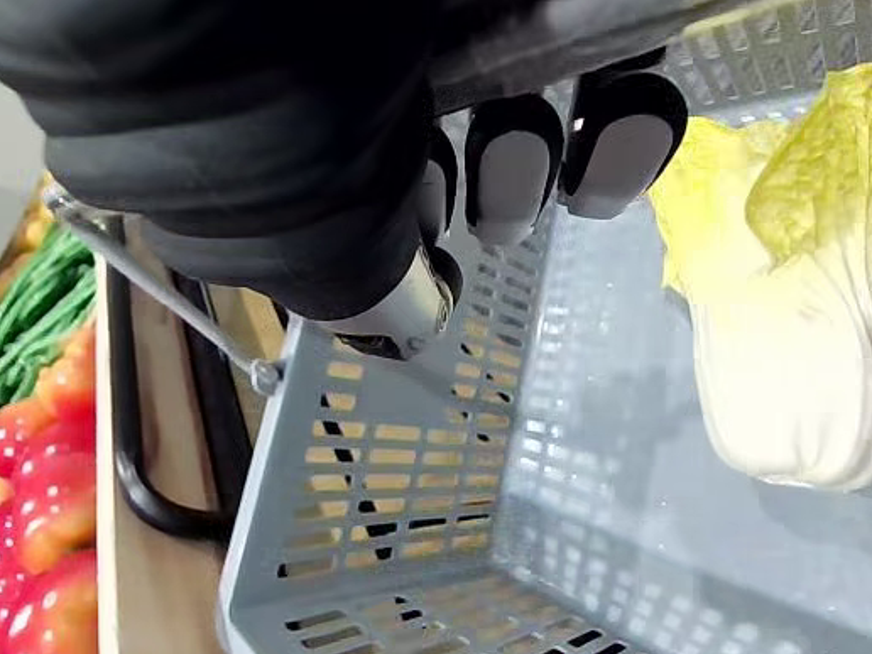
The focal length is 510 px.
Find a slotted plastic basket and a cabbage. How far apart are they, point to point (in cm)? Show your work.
Slotted plastic basket: pixel (507, 506), depth: about 34.4 cm
Cabbage: pixel (778, 213), depth: about 24.2 cm
Offset in the image plane: about 21.2 cm
Depth offset = 34.4 - 24.2 = 10.2 cm
Straight-line distance = sqrt(offset in the image plane^2 + depth offset^2) = sqrt(21.2^2 + 10.2^2) = 23.5 cm
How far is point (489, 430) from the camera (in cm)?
34.4
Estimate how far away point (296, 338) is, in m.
0.259
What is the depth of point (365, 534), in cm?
29.1
